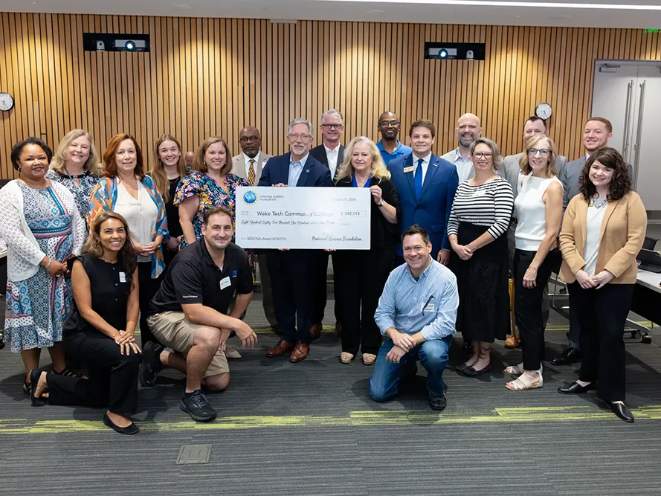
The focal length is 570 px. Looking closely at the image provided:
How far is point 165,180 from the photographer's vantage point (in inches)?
165

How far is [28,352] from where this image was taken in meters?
3.52

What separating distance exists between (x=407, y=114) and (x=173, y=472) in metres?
8.30

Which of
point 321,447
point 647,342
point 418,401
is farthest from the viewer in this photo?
point 647,342

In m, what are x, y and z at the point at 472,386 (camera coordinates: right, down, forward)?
(0.94, 0.91, 3.77)

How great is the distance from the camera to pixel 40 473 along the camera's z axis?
2674 mm

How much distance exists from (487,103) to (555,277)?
4861mm

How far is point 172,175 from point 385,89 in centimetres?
625

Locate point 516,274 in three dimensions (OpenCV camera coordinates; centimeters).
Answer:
(123, 17, 377)

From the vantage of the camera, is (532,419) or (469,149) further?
(469,149)

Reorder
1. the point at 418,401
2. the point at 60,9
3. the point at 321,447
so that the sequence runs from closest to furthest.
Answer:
the point at 321,447 → the point at 418,401 → the point at 60,9

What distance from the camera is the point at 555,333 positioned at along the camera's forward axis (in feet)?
16.1

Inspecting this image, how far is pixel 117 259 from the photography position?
3289 mm

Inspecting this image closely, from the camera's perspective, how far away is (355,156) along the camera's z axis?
3.88 meters

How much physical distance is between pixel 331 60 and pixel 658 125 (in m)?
6.22

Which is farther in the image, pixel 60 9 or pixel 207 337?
pixel 60 9

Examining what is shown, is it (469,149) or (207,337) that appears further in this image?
(469,149)

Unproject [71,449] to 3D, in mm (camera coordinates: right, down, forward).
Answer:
(-1334, 1038, 2886)

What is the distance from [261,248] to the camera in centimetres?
400

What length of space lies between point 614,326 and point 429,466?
1401 mm

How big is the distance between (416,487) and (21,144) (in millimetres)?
2854

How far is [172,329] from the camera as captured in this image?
3.40m

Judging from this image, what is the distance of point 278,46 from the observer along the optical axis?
940 cm
